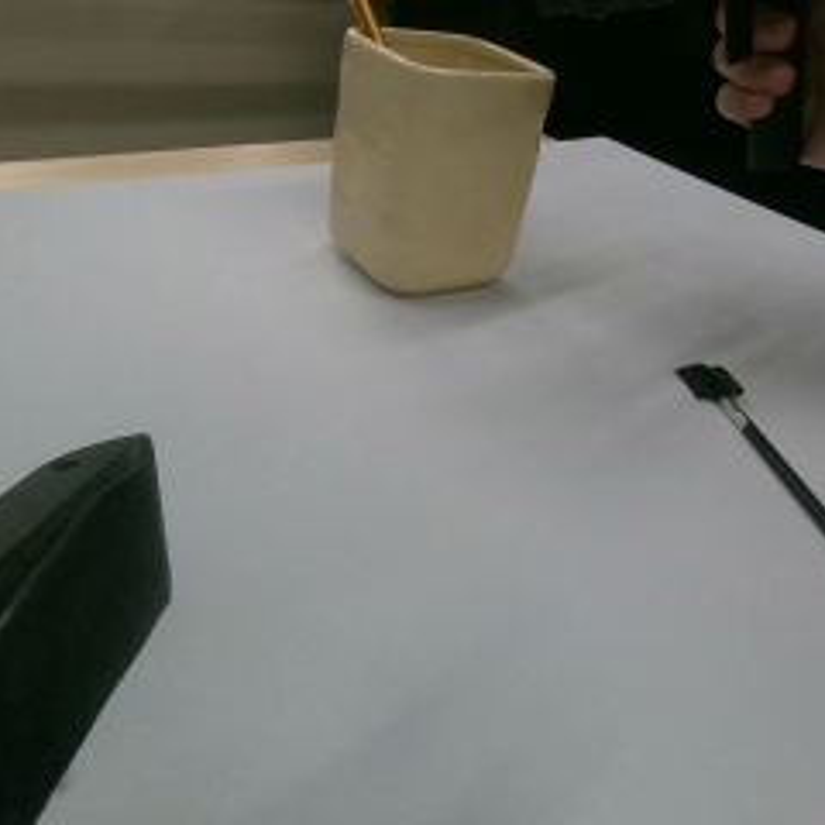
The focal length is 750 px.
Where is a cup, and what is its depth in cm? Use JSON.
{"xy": [441, 94], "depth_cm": 31.6}
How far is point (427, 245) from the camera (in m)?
0.358
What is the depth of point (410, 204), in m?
0.344
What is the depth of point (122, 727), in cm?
17.7
